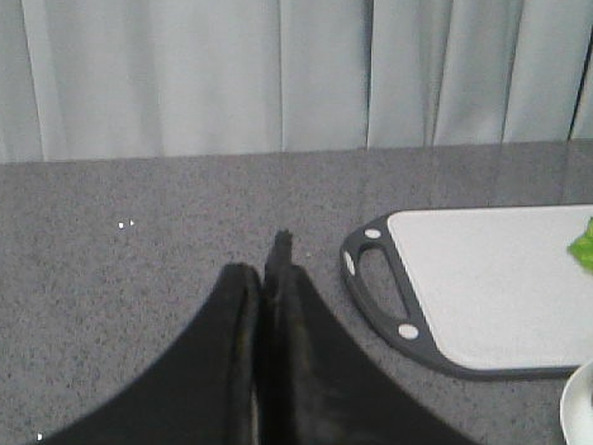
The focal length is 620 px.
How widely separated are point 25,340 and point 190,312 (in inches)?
5.25

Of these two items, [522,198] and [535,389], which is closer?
[535,389]

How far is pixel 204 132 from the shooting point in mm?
807

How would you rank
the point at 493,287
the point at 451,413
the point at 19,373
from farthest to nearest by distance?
1. the point at 493,287
2. the point at 19,373
3. the point at 451,413

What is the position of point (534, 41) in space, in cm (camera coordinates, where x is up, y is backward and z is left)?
(23.1, -79.2, -30.2)

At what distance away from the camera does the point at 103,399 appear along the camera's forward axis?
45.5 cm

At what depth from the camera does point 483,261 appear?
597mm

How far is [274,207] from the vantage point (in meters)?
0.700

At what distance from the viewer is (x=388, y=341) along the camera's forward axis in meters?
0.504

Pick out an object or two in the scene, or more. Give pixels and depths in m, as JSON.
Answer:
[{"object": "board", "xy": [497, 285], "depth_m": 0.564}]

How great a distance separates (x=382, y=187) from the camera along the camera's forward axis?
0.744m

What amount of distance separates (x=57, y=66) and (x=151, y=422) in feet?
2.468

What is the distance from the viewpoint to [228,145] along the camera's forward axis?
82.1cm

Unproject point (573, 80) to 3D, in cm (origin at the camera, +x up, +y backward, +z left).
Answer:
(18.8, -82.7, -36.4)

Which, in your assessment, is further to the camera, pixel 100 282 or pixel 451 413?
pixel 100 282

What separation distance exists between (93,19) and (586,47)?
0.620 metres

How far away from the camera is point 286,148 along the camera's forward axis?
834 millimetres

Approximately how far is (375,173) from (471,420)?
0.385 m
